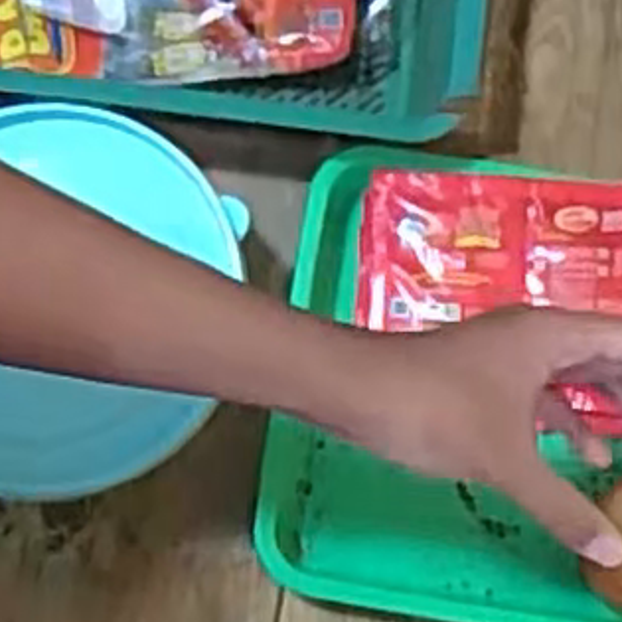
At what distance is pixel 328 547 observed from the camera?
29.79 inches

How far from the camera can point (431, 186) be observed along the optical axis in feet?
2.527

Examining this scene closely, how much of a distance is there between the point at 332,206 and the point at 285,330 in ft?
0.898

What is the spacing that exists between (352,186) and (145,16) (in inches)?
6.39

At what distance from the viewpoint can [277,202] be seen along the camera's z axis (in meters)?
0.824

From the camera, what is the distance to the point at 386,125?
2.388ft

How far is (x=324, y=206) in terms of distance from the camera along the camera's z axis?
2.607ft

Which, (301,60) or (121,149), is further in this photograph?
(301,60)

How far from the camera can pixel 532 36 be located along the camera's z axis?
838 millimetres

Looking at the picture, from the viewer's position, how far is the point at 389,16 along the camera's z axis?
80.7 centimetres

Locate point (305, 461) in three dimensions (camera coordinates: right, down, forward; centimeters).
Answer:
(-0.3, 8.1, 76.4)

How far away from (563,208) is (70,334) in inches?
13.54

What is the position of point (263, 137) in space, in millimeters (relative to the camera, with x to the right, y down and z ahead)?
(-27, -101, 804)

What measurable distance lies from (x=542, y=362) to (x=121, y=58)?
0.372 meters

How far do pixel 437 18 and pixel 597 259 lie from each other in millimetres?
181

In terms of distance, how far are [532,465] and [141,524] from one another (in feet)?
0.943

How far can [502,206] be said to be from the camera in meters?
0.759

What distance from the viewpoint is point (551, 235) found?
763 millimetres

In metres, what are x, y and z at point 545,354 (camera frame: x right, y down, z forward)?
(0.093, 0.017, 0.552)
